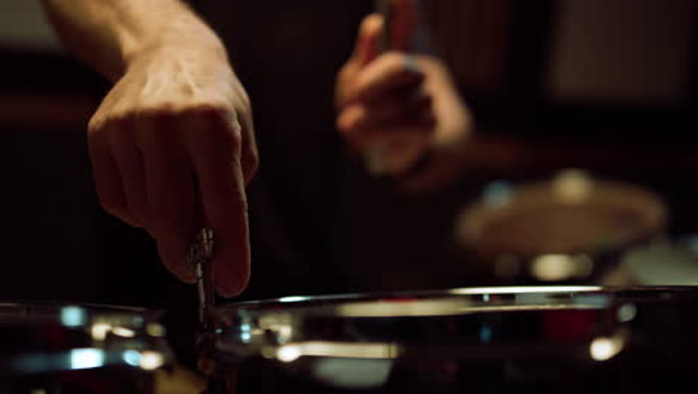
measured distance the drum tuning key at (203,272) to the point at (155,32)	19 centimetres
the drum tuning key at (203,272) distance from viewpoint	70 centimetres
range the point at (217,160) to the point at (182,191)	3 centimetres
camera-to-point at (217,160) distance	68 centimetres
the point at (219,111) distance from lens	69 centimetres
